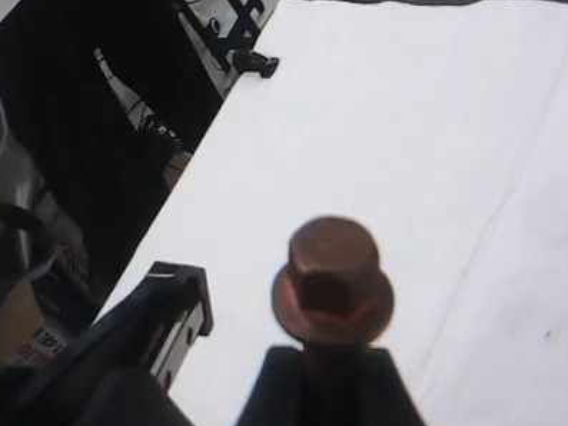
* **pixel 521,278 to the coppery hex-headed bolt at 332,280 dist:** 13.2 in.
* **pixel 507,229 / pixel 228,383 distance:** 9.0 in.
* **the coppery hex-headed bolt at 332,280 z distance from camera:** 3.5 in.
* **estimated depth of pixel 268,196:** 23.7 in.
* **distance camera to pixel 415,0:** 25.4 in.
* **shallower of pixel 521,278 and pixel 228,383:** Pixel 521,278.
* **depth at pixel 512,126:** 18.3 in.
